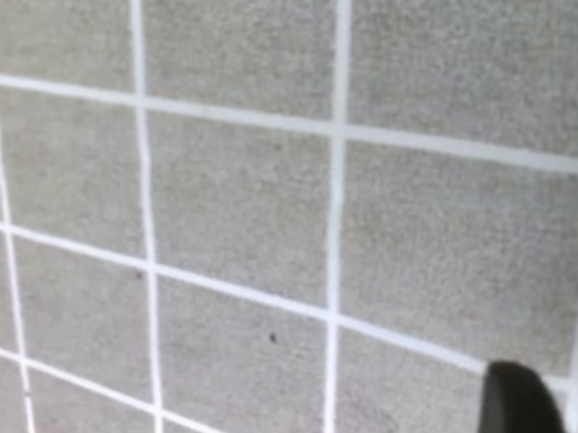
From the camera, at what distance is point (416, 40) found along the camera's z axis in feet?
0.388

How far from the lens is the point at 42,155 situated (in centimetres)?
17.0

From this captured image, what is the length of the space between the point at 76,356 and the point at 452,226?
105mm

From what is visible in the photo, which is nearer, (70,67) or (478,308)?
(478,308)

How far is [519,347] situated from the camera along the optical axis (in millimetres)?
139

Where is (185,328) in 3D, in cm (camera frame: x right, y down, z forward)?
(-2.3, 2.5, 16.5)

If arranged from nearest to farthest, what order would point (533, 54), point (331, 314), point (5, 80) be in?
1. point (533, 54)
2. point (331, 314)
3. point (5, 80)

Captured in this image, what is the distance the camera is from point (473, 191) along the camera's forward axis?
0.438 feet

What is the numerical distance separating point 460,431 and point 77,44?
107 millimetres

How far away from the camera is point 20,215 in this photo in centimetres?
18.1

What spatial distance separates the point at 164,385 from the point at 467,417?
72 millimetres

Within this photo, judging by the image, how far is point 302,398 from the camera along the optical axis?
0.504 ft

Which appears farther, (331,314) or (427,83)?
(331,314)

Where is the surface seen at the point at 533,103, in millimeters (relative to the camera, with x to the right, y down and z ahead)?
(41, -19, 124)

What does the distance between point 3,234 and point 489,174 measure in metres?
0.120

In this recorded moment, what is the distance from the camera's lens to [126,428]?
186 mm

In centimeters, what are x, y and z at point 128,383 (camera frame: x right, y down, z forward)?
(-3.9, 4.0, 18.0)

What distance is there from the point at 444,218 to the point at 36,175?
0.097 metres

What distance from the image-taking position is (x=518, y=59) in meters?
0.121

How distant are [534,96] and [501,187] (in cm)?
1.7

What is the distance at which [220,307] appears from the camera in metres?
0.157

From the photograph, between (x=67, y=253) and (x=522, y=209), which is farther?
(x=67, y=253)

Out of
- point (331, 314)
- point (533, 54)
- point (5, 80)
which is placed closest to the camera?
point (533, 54)
